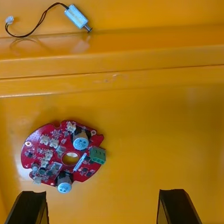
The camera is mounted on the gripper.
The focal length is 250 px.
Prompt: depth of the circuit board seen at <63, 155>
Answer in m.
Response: ~0.271 meters

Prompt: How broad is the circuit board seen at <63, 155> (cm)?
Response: ~9.5 centimeters

